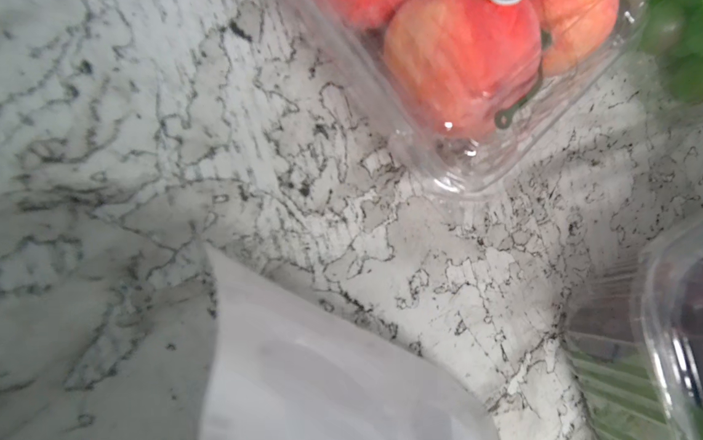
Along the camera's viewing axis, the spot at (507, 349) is 13.1 centimeters out.
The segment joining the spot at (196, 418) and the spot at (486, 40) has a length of 11.4 centimeters.
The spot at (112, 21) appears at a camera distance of 12.4 centimeters.
